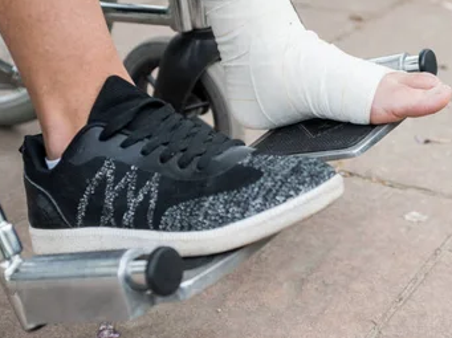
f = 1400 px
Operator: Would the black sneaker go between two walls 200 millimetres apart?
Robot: Yes.
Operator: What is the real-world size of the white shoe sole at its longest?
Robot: 266 millimetres.
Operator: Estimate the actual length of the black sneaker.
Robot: 275 millimetres.
